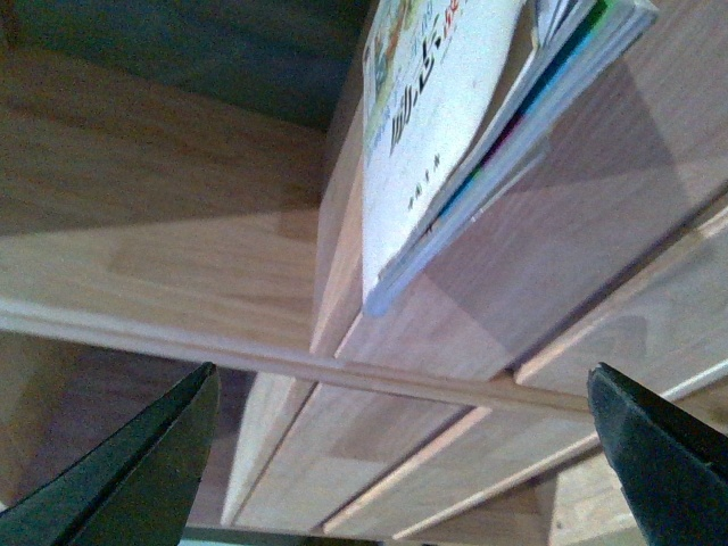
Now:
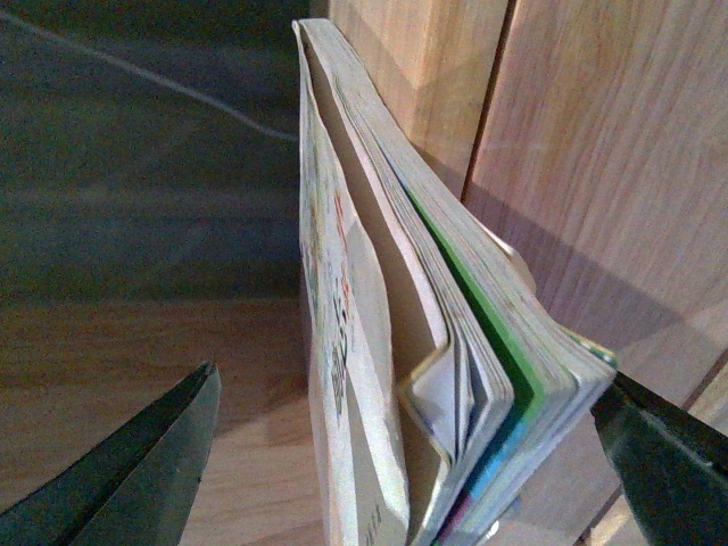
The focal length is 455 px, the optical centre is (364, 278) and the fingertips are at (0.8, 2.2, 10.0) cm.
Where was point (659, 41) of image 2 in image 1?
out of view
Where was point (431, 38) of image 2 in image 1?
out of view
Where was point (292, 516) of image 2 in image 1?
[286, 289]
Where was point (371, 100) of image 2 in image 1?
out of view
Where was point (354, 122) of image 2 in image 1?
out of view
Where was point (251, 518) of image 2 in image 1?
[256, 280]
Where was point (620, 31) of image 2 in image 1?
out of view
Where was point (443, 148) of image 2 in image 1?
out of view
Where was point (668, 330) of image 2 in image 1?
[660, 169]
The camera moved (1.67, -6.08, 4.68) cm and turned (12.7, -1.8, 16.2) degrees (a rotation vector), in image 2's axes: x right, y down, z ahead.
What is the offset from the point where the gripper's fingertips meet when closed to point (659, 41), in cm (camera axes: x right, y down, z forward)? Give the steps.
Match in image 1: out of view, so can't triangulate
Depth by eye ≈ 10.4 cm
Right of the camera = (x − centre x) × depth ÷ focal length = (659 − 364) × 10.4 ÷ 455 = 6.7 cm
Down from the camera = (y − centre y) × depth ÷ focal length = (41 − 278) × 10.4 ÷ 455 = -5.4 cm
From the fingertips = (right, down, depth) − fingertips = (6.7, -5.4, 10.4) − (0.8, 2.2, 10.0) = (5.9, -7.6, 0.4) cm
If I closed now, would that point be between the fingertips? no
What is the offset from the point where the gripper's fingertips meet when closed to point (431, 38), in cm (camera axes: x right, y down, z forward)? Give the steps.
Match in image 1: out of view, so can't triangulate
Depth by eye ≈ 9.7 cm
Right of the camera = (x − centre x) × depth ÷ focal length = (431 − 364) × 9.7 ÷ 455 = 1.4 cm
Down from the camera = (y − centre y) × depth ÷ focal length = (38 − 278) × 9.7 ÷ 455 = -5.1 cm
From the fingertips = (right, down, depth) − fingertips = (1.4, -5.1, 9.7) − (0.8, 2.2, 10.0) = (0.6, -7.3, -0.3) cm
If I closed now, would that point be between the fingertips? no
